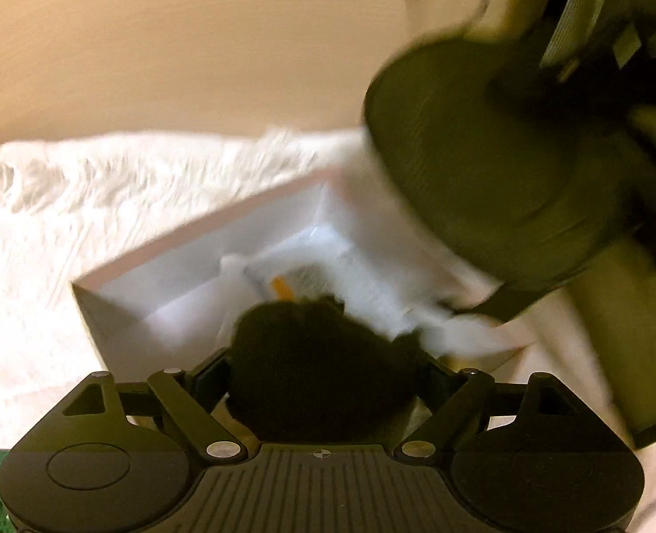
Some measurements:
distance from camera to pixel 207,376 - 102 mm
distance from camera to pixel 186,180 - 223 mm
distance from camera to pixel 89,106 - 171 mm
